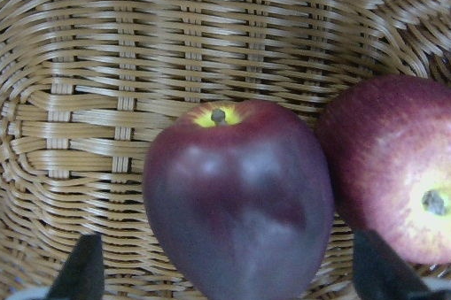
How far vertically does the red apple at pixel (239, 196) sit from the gripper's forward line, in the gripper's own frame? No need to be exact. Answer: 2 cm up.
